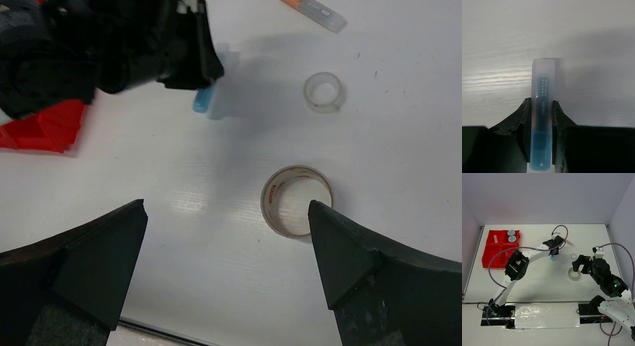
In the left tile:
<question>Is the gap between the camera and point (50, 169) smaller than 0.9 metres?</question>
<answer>yes</answer>
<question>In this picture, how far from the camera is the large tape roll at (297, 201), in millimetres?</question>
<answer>around 364 millimetres</answer>
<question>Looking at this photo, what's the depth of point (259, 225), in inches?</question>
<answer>around 14.7 inches</answer>
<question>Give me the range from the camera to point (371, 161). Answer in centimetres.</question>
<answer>around 34.6 centimetres</answer>
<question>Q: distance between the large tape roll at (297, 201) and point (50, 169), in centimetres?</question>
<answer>around 46.4 centimetres</answer>
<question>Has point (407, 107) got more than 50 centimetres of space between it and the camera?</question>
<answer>no</answer>
